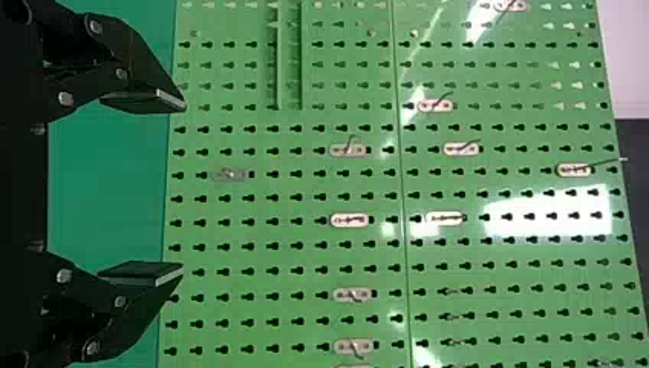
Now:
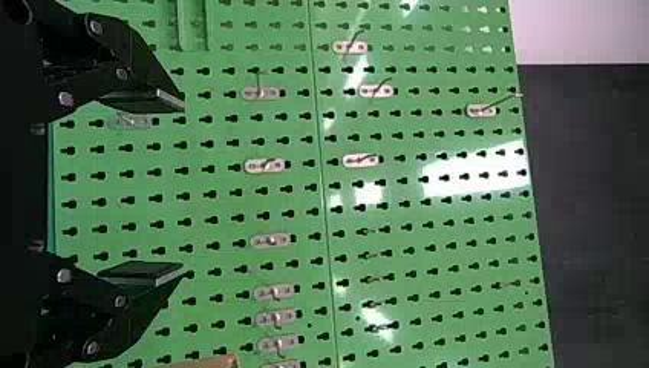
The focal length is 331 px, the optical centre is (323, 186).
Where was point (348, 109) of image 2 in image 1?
[432, 167]
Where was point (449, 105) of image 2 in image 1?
[537, 163]
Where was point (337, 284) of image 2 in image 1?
[416, 344]
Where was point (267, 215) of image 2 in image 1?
[349, 269]
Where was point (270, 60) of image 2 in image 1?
[357, 118]
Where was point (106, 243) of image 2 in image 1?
[203, 285]
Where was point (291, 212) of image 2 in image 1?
[373, 267]
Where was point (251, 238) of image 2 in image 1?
[334, 290]
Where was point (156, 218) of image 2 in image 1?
[247, 265]
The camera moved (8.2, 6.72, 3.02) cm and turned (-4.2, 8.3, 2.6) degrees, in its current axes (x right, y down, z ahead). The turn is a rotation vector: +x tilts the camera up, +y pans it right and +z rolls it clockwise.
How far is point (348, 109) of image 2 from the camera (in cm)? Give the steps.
In image 1: (432, 167)
Lens distortion: small
Without the rotation = (432, 167) rotated by (4.2, -8.3, -2.6) degrees = (380, 140)
Shift in x = 380 - 348 = 32 px
Pixels from centre = 380 - 323 = 57 px
Depth = (focal length * move right - pixels from centre * move ahead) / shift = (331 * 8.2 - 57 * 3.02) / 32 = (2714.2 - 172.14) / 32 = 2542.06 / 32 = 79.4 cm
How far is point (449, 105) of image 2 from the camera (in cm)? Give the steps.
In image 1: (537, 163)
Lens distortion: small
Without the rotation = (537, 163) rotated by (4.2, -8.3, -2.6) degrees = (474, 133)
Shift in y = 133 - 105 = 28 px
Pixels from centre = 133 - 186 = -53 px
Depth = (focal length * move down - pixels from centre * move ahead) / shift = (331 * 6.72 - (-53) * 3.02) / 28 = (2224.32 - (-160.06)) / 28 = 2384.38 / 28 = 85.2 cm
